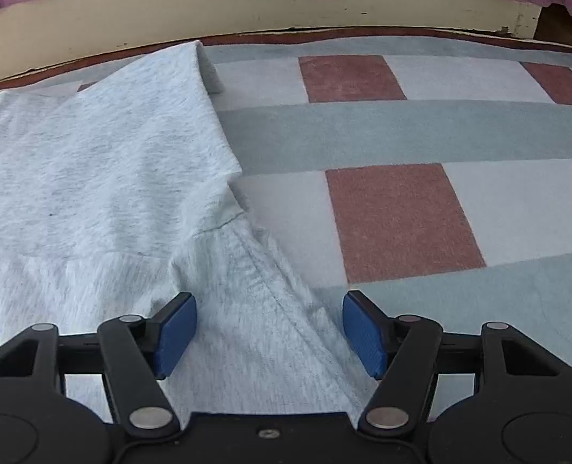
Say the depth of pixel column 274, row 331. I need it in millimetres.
Its depth is about 150 millimetres.
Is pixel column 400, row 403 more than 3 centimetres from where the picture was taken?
Yes.
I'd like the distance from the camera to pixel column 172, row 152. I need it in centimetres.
About 19.7 centimetres from the camera.
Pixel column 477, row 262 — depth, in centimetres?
The depth is 18.0 centimetres.
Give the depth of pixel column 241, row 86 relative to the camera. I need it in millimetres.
Pixel column 241, row 86 sits about 271 millimetres away.
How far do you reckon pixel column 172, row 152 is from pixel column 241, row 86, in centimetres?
They're about 10.0 centimetres apart.
